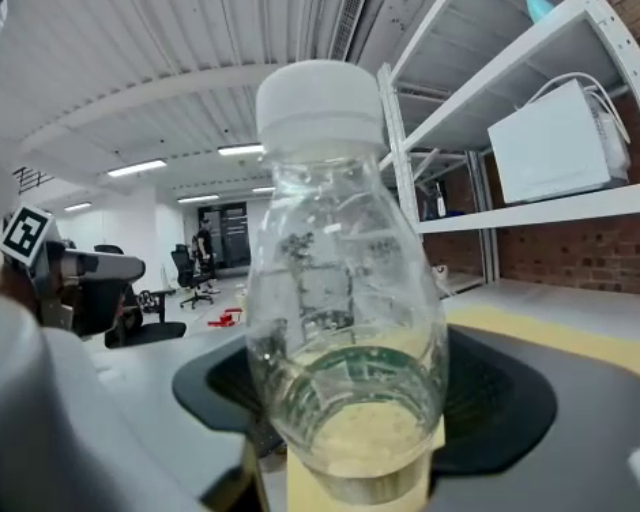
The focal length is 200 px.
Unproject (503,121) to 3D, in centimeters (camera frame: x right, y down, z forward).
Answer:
(48.4, -35.3, 33.9)

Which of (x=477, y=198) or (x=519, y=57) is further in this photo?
(x=477, y=198)

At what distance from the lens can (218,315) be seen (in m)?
3.23

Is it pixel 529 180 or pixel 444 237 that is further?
pixel 444 237

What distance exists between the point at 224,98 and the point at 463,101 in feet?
9.09

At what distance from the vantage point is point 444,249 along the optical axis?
155.2 centimetres

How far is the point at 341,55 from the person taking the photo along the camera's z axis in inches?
49.91

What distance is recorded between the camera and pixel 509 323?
0.39 m

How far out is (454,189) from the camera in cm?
127.6

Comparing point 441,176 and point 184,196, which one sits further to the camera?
point 184,196

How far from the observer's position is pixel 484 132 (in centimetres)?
65.8

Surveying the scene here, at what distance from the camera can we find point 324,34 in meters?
1.25

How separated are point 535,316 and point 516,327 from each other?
0.37m

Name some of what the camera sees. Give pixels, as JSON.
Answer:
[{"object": "clear capped bottle", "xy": [347, 316]}]

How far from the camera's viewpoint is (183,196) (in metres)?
5.01

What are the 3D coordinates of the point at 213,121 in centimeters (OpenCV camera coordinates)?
(-165.3, -186.9, 253.8)

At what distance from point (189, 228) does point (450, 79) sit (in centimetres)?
660.3

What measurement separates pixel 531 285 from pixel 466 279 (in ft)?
1.45
